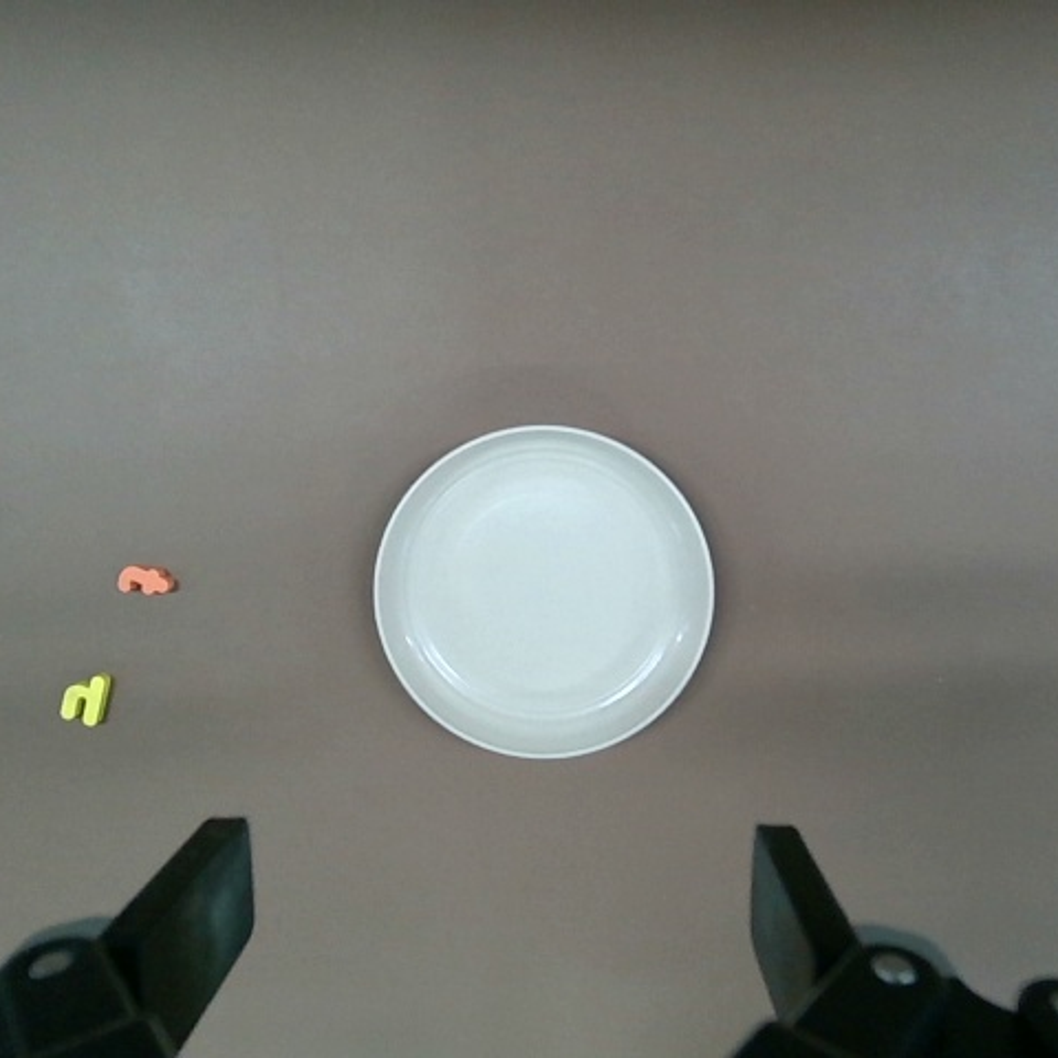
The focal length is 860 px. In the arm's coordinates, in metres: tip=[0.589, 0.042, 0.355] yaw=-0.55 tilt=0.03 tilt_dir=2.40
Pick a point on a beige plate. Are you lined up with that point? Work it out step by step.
Beige plate: pixel (543, 591)
Going straight down, the gripper lands at: (559, 566)
Error right in the picture ~ -0.009 m
Error up in the picture ~ -0.015 m
Picture right, in the arm's axes = (cos(yaw), sin(yaw)) = (cos(-0.55), sin(-0.55)) = (0.853, -0.523)
Picture up, in the arm's axes = (-sin(yaw), cos(yaw)) = (0.523, 0.853)
Move = error right * picture right + error up * picture up = -0.009 * (0.853, -0.523) + (-0.015) * (0.523, 0.853) = (-0.016, -0.008) m
Goal = tip + move = (0.589, 0.042) + (-0.016, -0.008) = (0.573, 0.034) m
Length of the move = sqrt((-0.016)**2 + (-0.008)**2) = 0.018 m
Lined up (within 0.02 m)? 0.018 < 0.02, so yes
